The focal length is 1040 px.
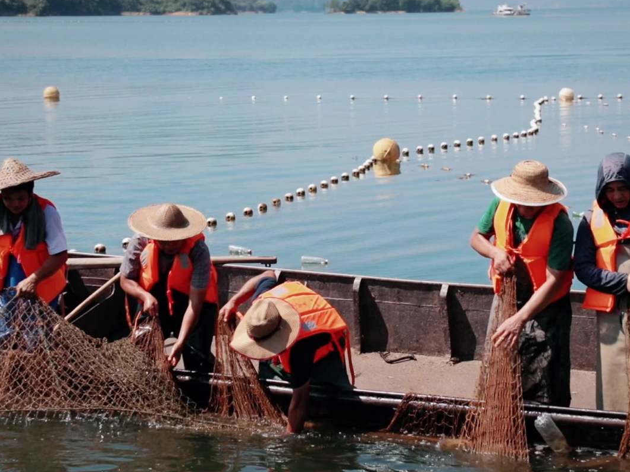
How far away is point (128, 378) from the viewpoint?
24.2 ft

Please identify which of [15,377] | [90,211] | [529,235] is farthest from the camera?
[90,211]

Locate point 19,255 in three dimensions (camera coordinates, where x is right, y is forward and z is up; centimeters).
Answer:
(-202, 711, -13)

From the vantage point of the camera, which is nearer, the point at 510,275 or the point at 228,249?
the point at 510,275

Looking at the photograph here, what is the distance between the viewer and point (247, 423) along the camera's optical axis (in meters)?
7.45

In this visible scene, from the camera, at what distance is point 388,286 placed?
8.61m

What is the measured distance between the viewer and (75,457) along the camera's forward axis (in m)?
7.31

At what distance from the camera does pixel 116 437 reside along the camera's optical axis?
24.9 feet

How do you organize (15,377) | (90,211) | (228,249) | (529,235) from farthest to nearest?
(90,211)
(228,249)
(15,377)
(529,235)

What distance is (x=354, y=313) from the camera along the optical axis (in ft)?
28.4

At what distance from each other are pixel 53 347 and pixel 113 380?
49cm

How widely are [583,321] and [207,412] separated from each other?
2.97 metres

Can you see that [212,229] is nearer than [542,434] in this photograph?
No

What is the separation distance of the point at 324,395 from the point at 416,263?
7.62 m

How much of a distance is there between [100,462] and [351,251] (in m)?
8.49

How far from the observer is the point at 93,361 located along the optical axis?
7.43 meters

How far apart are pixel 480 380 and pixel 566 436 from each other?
0.65 meters

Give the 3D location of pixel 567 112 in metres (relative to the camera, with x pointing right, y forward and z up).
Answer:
(7.98, 32.78, 3.92)

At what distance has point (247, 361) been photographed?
704 cm

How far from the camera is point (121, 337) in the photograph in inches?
358

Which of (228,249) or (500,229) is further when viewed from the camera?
(228,249)

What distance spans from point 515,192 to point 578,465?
191cm

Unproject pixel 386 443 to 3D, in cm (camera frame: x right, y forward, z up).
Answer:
(50, 722, -144)
